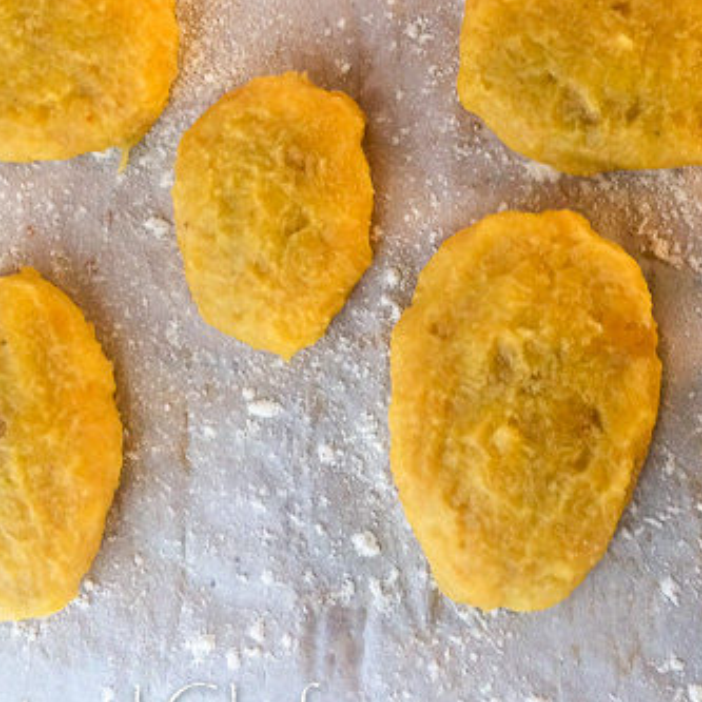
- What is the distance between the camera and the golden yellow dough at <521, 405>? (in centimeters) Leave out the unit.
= 35.2
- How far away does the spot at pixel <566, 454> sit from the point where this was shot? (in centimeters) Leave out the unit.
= 35.3
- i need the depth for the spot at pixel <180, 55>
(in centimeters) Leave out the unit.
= 38.0
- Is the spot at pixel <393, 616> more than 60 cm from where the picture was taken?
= no
